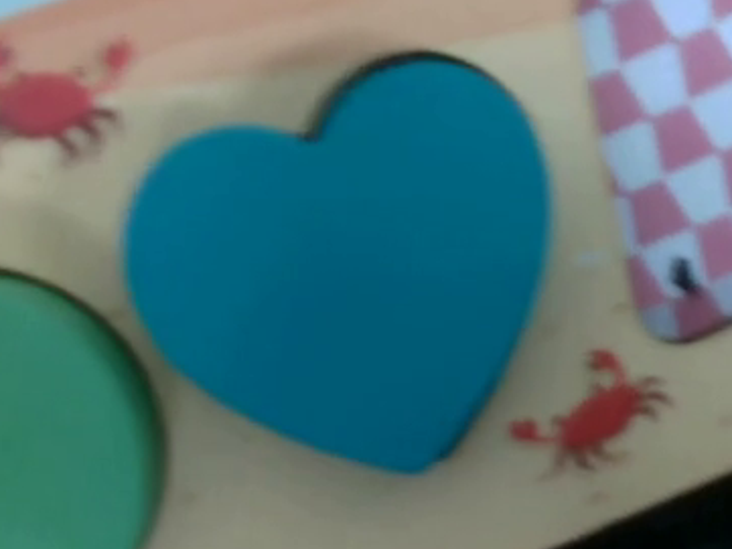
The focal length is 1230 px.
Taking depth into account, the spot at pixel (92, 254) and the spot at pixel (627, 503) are 5 cm apart.
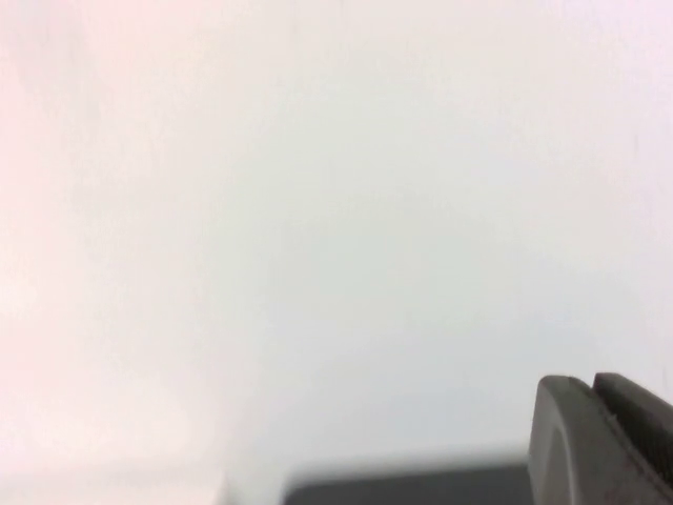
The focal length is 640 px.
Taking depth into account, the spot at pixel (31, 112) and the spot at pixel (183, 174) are 15 cm apart.
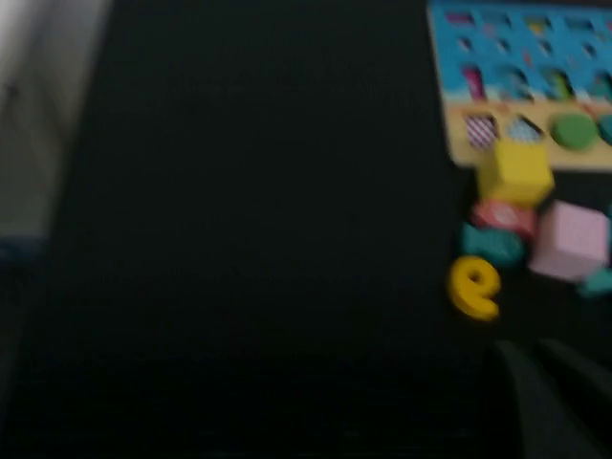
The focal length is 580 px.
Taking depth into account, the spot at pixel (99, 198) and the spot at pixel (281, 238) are 13 cm apart.
